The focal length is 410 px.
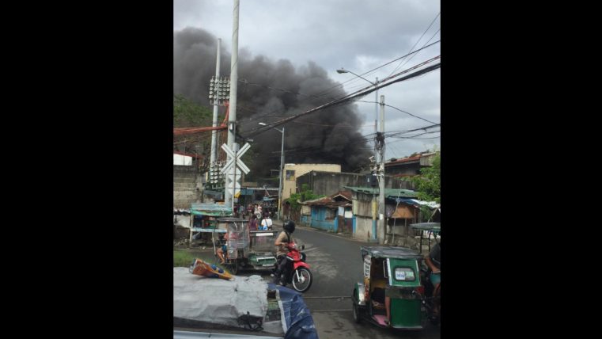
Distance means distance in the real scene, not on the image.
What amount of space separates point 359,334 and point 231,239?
159 inches

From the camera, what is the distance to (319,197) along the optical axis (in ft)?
99.7

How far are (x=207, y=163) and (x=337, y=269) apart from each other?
1218cm

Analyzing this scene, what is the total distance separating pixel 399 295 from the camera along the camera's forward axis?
4840 mm

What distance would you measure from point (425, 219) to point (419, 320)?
36.9ft

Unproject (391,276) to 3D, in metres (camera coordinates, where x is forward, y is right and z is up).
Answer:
(4.83, 1.07, -1.26)

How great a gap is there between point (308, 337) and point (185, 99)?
2333 centimetres

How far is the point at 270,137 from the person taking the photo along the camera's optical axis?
40.6 meters

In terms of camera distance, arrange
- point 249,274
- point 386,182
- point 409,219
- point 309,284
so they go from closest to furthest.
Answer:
point 309,284, point 249,274, point 409,219, point 386,182

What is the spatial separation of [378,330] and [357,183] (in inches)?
1093

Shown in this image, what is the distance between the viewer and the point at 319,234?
22.0 meters

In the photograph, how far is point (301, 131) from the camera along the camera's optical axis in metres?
40.4

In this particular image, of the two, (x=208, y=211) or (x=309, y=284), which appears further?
(x=208, y=211)

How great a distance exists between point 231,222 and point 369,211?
41.1 ft

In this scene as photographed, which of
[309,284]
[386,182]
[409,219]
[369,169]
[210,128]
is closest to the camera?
[309,284]

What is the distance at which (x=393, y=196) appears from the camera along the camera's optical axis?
17738mm

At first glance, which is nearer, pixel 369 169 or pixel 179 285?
pixel 179 285

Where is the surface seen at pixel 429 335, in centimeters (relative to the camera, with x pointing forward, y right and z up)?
(516, 163, -210)

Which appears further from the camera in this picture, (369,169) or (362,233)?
(369,169)

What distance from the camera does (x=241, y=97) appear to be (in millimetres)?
38254

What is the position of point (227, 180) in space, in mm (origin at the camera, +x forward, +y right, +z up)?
(10191, -1828, -285)

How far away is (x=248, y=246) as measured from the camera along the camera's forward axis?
867 centimetres

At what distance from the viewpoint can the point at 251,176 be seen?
42671mm
